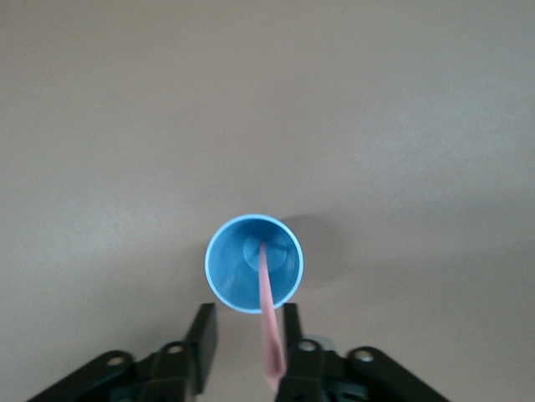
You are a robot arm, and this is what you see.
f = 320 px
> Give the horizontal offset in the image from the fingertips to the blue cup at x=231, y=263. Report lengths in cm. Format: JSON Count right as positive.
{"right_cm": -2.6}
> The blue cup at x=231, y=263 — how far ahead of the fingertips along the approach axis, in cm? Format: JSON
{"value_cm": 15.7}
